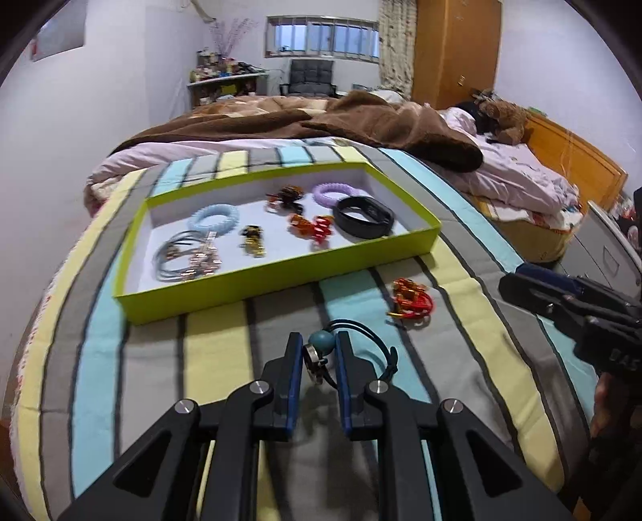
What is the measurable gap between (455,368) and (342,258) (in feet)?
0.381

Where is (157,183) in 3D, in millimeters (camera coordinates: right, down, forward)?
(-254, -148, 312)

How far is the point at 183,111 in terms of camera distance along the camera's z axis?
1680 millimetres

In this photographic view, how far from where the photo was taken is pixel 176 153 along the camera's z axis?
19.78 inches

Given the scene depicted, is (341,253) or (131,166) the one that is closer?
(341,253)

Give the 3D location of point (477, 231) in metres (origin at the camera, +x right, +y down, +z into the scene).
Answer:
(0.203, -0.057, 0.262)

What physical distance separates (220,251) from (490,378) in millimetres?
245

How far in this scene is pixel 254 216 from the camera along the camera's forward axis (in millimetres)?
248

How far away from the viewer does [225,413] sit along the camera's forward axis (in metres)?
0.064

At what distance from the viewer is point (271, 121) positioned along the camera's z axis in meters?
0.677

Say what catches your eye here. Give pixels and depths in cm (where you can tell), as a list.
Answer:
- lime-green tray (257,275): 16.2 cm
- blue coil band (214,217)
- brown blanket (361,121): 64.3 cm
- red-and-gold bracelet (411,299)
- teal bead (322,342): 12.0 cm
- purple coil band (334,192)

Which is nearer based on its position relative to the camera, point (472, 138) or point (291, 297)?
point (291, 297)

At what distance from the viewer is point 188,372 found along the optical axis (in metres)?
0.134

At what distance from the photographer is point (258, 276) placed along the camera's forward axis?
0.163m

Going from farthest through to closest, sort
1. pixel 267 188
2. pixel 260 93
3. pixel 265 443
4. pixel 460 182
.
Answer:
pixel 260 93 > pixel 460 182 > pixel 267 188 > pixel 265 443

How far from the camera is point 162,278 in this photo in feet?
0.601

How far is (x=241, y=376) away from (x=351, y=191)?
0.238 m

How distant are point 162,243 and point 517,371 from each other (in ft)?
1.131
